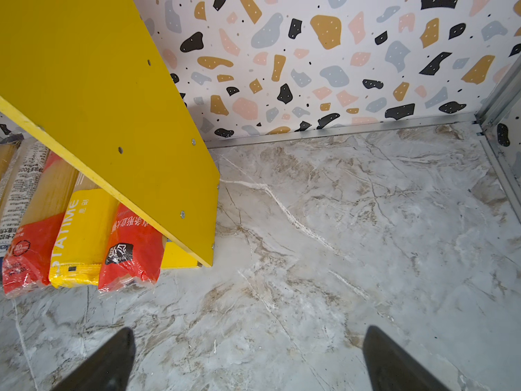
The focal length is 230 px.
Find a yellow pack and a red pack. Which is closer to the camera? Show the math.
Yellow pack: pixel (80, 246), depth ≈ 30.3 cm
Red pack: pixel (135, 243), depth ≈ 27.5 cm
Compare the depths: 27.5 < 30.3
Closer: red pack
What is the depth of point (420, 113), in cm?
50.7
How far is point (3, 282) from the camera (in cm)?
30.2
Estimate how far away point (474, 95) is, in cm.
46.7
